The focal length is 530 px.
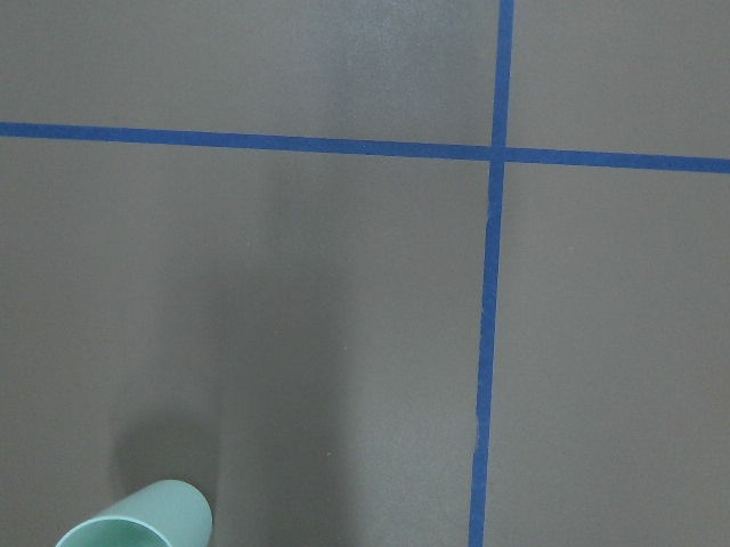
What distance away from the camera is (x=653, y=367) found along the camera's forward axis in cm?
35.9

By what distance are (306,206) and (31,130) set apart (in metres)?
0.204

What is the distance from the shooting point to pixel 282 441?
0.363 meters

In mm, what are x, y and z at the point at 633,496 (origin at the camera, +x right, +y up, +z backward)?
(183, -154, -358)

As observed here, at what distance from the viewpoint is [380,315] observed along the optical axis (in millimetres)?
364

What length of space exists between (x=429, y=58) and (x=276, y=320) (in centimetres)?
21.2

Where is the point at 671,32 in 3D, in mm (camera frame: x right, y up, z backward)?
(212, 166, -363)

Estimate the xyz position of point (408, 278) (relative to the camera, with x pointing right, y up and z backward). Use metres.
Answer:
(0.030, -0.005, -0.364)

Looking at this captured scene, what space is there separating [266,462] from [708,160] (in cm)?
36.9

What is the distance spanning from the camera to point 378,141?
36.7cm

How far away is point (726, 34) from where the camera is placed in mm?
362

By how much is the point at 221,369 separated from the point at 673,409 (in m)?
0.311

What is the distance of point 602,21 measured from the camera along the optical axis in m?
0.365

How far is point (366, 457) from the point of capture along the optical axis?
14.26 inches

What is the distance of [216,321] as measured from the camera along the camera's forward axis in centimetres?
36.7

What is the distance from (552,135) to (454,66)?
0.083 meters

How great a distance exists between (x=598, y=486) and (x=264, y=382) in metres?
0.240

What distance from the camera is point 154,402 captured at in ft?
1.200
